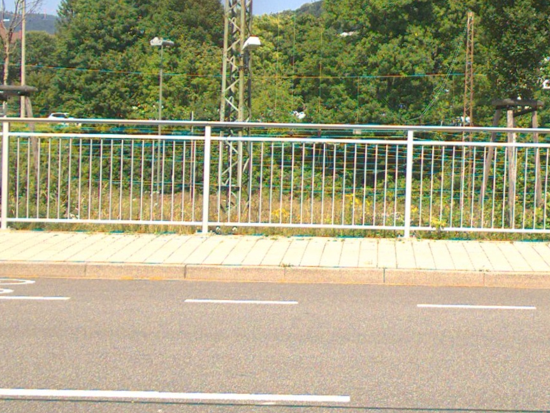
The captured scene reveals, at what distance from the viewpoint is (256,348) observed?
6.58m

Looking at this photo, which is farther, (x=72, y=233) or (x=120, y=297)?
(x=72, y=233)

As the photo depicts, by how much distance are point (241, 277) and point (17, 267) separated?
2372 mm

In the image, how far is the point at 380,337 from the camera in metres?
6.83

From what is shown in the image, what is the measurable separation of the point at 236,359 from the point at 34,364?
45.3 inches

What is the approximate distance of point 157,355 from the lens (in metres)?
6.41

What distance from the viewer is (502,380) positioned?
564 centimetres

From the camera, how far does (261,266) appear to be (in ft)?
34.2

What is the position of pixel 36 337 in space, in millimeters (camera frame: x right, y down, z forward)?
(-1529, 805, 6916)

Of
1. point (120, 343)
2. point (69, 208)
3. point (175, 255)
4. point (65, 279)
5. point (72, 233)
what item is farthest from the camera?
point (69, 208)

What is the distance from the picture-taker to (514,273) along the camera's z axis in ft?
33.3

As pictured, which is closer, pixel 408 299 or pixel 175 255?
pixel 408 299

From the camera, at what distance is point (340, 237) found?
38.2 feet

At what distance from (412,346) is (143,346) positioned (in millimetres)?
1708

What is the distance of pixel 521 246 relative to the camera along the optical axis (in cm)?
1115

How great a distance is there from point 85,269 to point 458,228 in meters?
4.94

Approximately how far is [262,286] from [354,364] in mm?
3237

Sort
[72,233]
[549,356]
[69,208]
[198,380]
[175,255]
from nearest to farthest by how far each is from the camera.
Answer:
[198,380] → [549,356] → [175,255] → [72,233] → [69,208]

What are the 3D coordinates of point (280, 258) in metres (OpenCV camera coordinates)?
(0.06, 0.50, 10.45)

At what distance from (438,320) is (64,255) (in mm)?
4560

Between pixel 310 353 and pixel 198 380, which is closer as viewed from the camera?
pixel 198 380

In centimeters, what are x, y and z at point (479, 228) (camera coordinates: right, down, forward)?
(255, 28, 1273)

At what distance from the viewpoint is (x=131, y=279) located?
31.9ft
